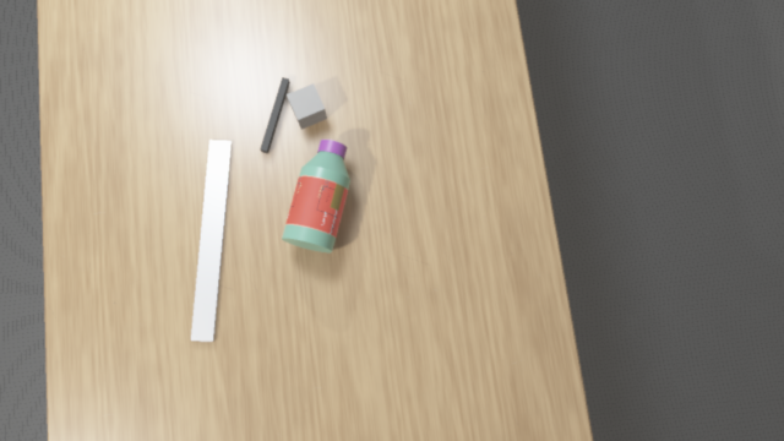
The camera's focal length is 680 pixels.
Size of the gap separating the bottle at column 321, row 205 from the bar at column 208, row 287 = 2.8 inches
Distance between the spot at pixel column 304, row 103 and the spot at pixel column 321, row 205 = 4.8 inches
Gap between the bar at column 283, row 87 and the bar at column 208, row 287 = 1.3 inches
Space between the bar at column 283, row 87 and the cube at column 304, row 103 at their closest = 0.3 inches
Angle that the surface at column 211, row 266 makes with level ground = 0 degrees
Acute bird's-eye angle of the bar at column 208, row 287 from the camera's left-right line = 88 degrees
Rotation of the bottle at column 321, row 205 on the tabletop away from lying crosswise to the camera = 77 degrees
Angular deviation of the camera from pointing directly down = 12 degrees
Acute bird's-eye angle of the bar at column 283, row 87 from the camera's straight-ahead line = 10 degrees
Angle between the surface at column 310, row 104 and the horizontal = 0 degrees
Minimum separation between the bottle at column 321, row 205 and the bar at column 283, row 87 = 1.9 inches
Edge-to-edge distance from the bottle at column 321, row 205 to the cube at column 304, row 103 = 1.2 inches
